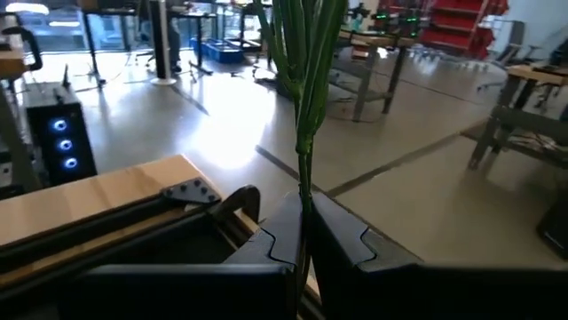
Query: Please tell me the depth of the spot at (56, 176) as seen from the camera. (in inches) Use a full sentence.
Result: The estimated depth of the spot at (56, 176) from the camera is 62.5in.
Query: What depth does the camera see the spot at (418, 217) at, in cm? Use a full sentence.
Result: Relative to the camera, the spot at (418, 217) sits at a depth of 175.3cm.
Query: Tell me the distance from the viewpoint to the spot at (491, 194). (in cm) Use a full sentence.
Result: Measured from the camera, the spot at (491, 194) is 205.0cm away.
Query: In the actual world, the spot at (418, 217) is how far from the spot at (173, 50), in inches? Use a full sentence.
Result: The distance separating the spot at (418, 217) and the spot at (173, 50) is roughly 133.2in.
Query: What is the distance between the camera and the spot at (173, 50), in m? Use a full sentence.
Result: From the viewpoint of this photo, the spot at (173, 50) is 3.648m away.
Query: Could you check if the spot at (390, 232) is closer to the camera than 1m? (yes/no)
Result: No.
